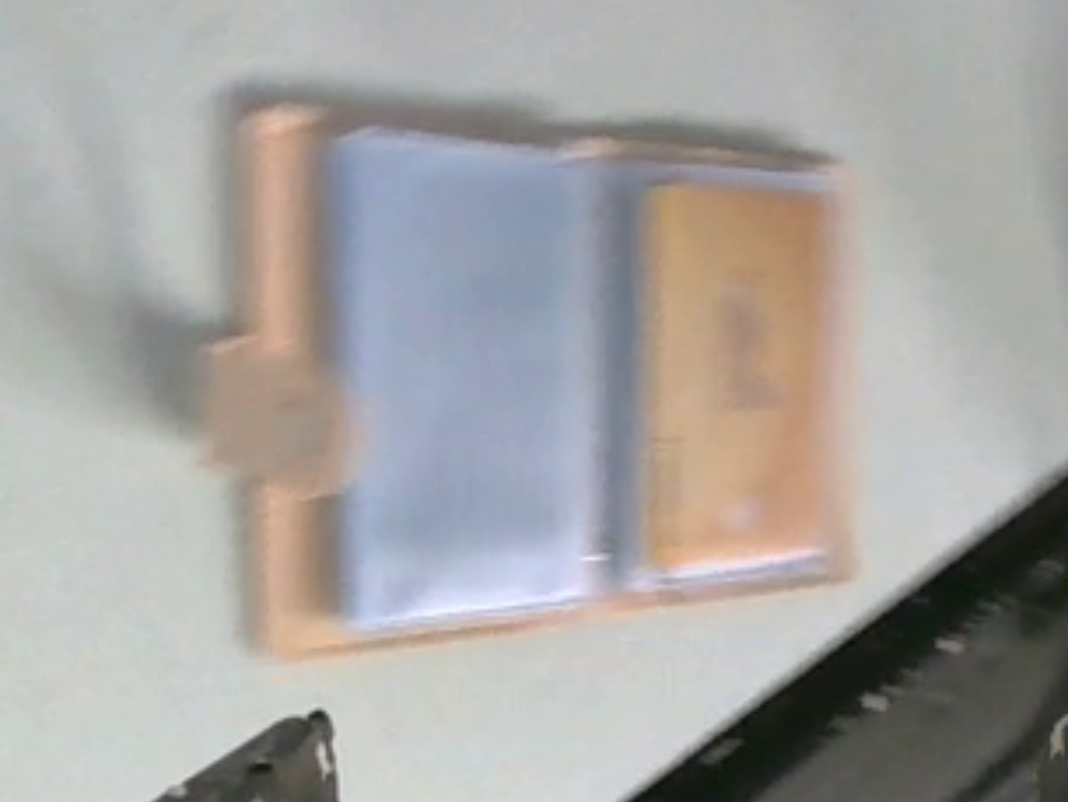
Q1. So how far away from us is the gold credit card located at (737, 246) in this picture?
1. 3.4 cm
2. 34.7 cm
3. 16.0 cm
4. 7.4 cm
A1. 2.

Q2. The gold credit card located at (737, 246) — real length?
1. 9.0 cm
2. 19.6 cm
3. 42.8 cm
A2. 1.

